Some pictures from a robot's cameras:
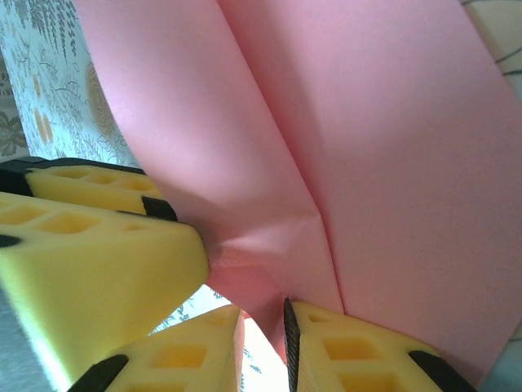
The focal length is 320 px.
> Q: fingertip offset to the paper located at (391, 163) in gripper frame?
right: 0.023 meters / up: 0.051 meters / back: 0.012 meters
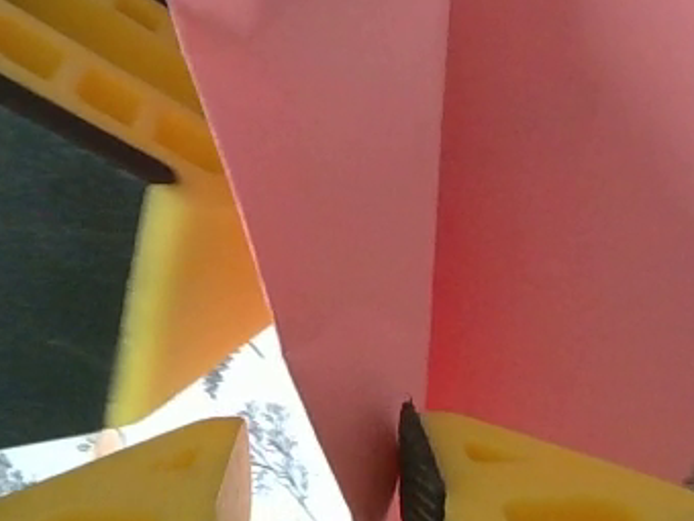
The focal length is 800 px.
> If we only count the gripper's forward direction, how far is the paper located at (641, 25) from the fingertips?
approximately 0.047 meters
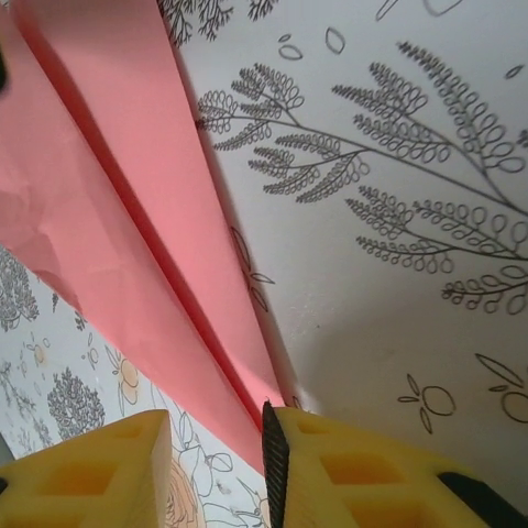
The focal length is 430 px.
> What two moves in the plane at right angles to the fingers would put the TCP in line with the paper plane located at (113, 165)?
left: 0.032 meters / up: 0.043 meters
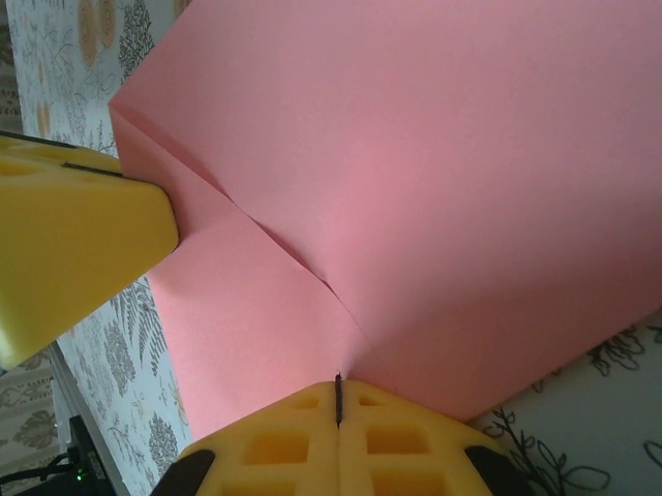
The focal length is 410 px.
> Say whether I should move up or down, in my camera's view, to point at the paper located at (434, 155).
up
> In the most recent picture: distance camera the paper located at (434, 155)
approximately 0.066 meters
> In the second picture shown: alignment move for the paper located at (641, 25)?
right: 0.048 meters / up: 0.037 meters
